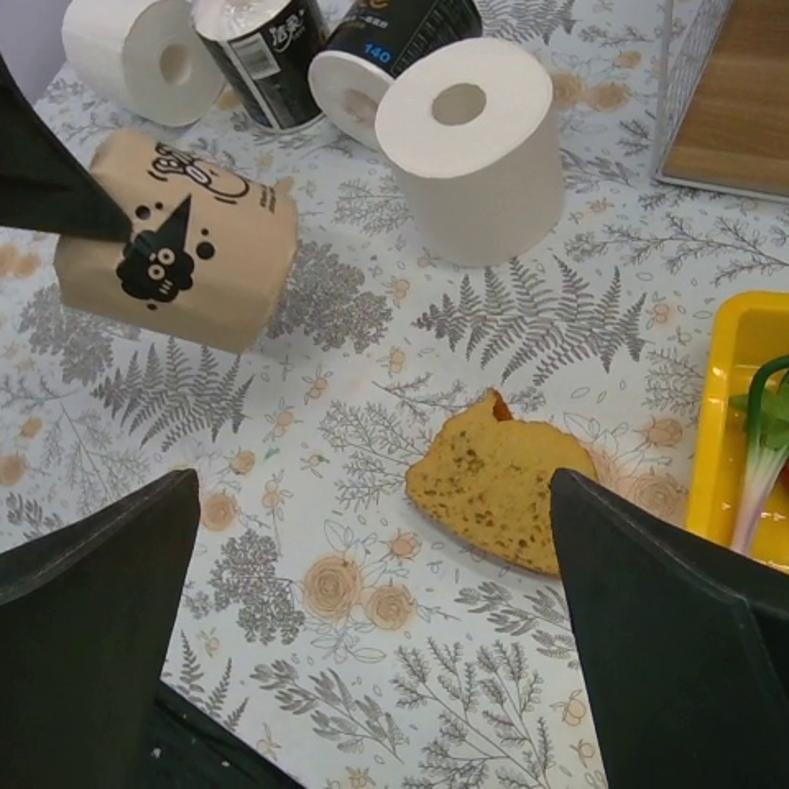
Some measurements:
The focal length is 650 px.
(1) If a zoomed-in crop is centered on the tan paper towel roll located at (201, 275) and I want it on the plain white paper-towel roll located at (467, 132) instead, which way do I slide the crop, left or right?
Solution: Right
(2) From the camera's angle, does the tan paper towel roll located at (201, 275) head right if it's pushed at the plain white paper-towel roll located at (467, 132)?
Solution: Yes
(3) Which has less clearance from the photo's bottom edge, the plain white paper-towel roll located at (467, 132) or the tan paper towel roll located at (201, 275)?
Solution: The tan paper towel roll
